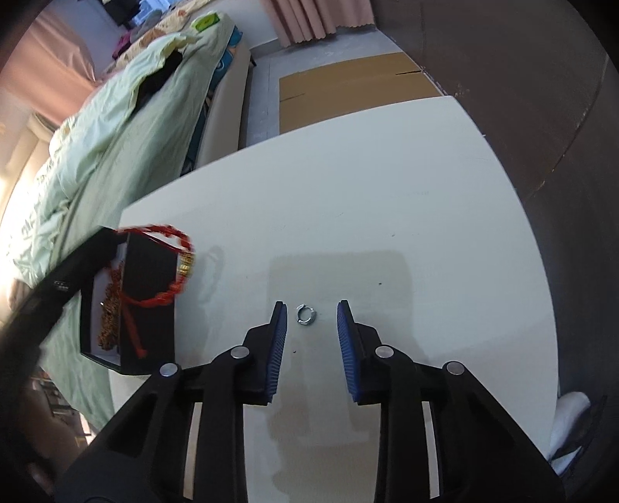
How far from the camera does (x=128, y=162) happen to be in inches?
13.67

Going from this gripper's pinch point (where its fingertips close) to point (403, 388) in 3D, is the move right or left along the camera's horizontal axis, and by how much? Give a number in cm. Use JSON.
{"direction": "right", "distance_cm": 2.7}

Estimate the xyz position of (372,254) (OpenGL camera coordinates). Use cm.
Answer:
(4.1, -0.4, -15.2)

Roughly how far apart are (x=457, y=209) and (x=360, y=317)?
3.92 inches

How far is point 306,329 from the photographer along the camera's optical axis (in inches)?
5.89

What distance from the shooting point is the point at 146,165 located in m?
0.34

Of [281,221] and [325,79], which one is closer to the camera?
[281,221]

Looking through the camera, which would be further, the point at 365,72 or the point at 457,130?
the point at 365,72

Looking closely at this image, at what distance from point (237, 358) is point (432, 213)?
0.476 feet

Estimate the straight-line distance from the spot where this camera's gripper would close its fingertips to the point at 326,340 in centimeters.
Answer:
2.8

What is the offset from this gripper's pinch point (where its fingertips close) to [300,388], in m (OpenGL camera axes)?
(-0.008, -0.056, -0.008)

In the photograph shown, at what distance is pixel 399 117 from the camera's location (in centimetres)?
18.0

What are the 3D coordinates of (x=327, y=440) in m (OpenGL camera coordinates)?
(0.011, -0.127, -0.119)

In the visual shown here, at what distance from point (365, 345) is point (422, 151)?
15.4 centimetres

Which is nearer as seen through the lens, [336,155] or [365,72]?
[336,155]

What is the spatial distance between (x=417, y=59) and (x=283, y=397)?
4.182 ft

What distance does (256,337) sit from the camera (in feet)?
0.29

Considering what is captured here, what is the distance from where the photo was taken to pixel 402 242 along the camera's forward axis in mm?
148

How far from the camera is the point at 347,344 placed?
89 millimetres

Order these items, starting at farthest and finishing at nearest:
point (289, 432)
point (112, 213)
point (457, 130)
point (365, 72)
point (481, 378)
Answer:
point (365, 72), point (112, 213), point (457, 130), point (289, 432), point (481, 378)

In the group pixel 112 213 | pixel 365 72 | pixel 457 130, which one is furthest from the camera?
pixel 365 72

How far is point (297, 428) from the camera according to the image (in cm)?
12.7

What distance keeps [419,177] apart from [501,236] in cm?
7.5

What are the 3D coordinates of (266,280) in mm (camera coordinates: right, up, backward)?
(-32, -23, -170)

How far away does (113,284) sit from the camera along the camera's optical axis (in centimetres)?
18.6

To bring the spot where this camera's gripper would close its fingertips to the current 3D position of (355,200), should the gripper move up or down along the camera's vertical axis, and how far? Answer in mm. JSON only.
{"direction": "up", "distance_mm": 71}

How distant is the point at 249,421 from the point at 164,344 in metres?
0.10
